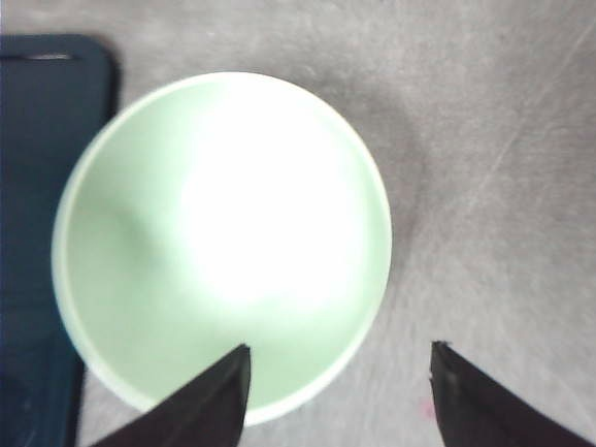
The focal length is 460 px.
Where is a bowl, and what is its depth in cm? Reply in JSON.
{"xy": [222, 242], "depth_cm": 24.1}
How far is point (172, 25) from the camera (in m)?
0.258
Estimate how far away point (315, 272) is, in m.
0.232
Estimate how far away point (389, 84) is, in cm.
23.6
